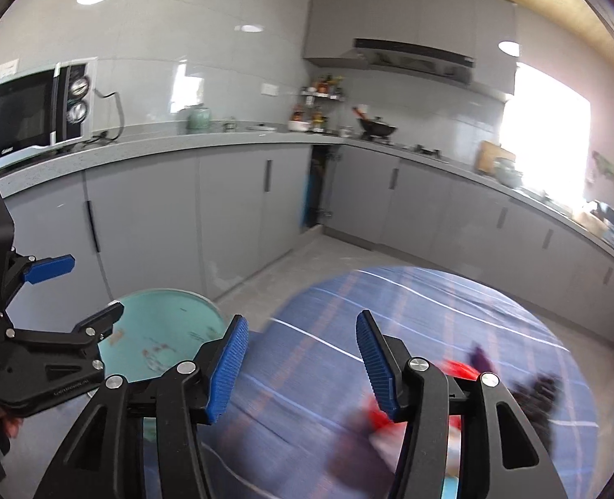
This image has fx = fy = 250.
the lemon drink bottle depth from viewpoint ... not in frame
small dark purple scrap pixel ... (479, 357)
